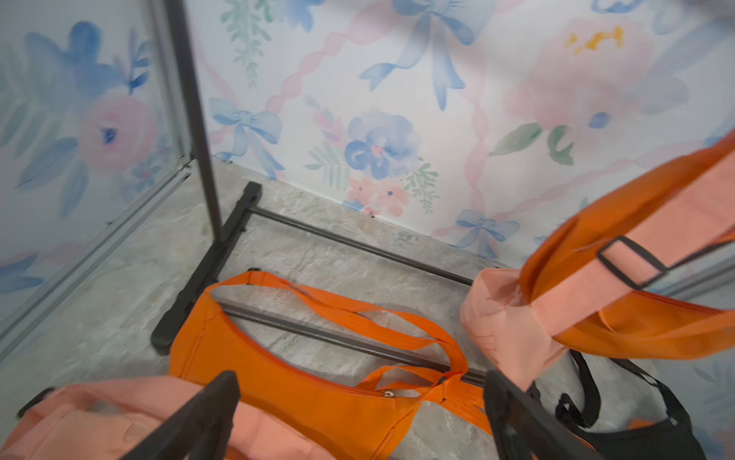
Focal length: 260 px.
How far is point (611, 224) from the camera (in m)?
0.27
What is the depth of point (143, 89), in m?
0.43
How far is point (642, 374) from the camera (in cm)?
54.7
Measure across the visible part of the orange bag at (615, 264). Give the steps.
Physical span ≈ 19.4 cm
Edges: (588, 205), (660, 358)
Span in pixels = √((660 - 588)² + (358 - 205)²) = 169 px
